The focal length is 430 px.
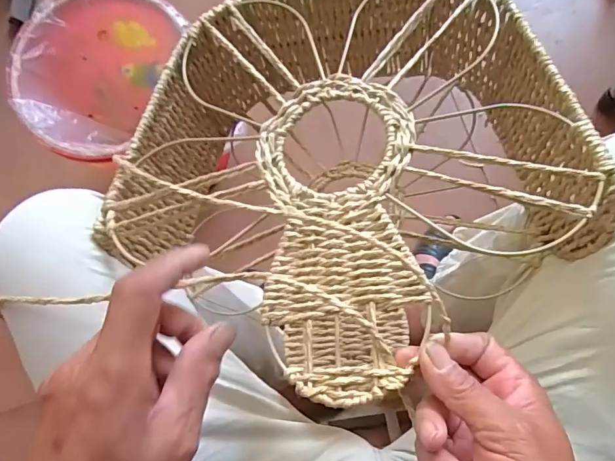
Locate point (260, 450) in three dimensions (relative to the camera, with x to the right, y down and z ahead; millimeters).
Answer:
(-39, 185, 346)

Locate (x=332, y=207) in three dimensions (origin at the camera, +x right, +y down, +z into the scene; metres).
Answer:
(0.018, -0.015, 0.303)

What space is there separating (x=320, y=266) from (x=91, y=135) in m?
0.52

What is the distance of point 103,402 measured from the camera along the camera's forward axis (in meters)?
0.20

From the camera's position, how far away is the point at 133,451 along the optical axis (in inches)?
8.09

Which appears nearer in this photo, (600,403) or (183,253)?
(183,253)

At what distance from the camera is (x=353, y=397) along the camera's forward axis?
256 mm

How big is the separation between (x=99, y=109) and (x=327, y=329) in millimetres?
611

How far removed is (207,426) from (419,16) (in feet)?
1.20

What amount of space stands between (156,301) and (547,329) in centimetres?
27.8

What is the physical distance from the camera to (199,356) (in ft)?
0.79

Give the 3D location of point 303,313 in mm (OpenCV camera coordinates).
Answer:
(-2, 56, 281)

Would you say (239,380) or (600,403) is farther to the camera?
(239,380)

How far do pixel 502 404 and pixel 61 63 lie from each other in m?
0.75

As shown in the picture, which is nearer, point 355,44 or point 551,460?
point 551,460

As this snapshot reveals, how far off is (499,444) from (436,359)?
5.7cm

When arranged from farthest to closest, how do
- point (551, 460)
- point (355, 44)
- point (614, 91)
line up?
point (614, 91)
point (355, 44)
point (551, 460)

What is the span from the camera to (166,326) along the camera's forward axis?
262 mm

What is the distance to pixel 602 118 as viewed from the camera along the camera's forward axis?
0.78m

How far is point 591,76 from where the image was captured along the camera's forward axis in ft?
2.58

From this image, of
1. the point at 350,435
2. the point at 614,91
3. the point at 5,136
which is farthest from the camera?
the point at 5,136

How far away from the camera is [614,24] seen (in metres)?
0.81

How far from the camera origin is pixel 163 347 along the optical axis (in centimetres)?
28.0
